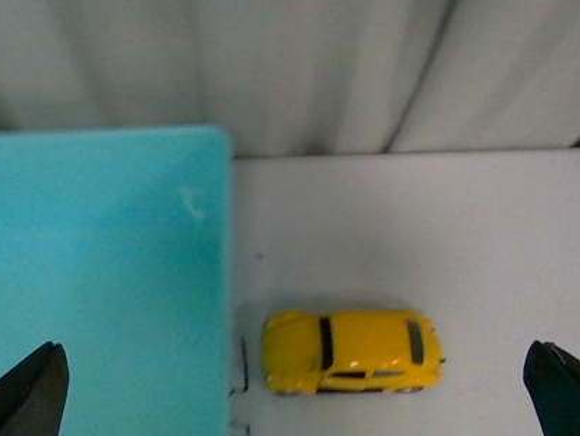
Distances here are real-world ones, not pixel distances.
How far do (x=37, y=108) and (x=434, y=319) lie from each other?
28.2 cm

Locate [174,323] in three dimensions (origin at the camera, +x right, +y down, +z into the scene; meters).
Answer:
(-0.073, 0.066, 0.354)

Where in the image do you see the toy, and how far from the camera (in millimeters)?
(353,352), 313 millimeters

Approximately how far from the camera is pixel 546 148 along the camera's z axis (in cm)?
43.5

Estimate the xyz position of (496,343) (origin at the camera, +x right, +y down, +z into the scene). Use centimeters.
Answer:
(12.6, 7.7, 36.3)

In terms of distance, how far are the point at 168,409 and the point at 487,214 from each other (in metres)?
0.251

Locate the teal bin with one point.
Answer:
[10,142]

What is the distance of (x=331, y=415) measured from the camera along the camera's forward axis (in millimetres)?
334

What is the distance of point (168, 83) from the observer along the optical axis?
0.336m

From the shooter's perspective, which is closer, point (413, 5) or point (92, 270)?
point (413, 5)

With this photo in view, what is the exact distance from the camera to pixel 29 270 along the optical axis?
0.366 m

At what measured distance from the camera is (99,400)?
1.074ft

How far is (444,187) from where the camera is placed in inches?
16.50

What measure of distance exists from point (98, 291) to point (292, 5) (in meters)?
0.212

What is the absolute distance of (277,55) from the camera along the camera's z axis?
0.317 m

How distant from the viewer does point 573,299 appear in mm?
383

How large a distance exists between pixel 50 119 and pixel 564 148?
14.42 inches

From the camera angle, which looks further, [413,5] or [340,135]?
[340,135]
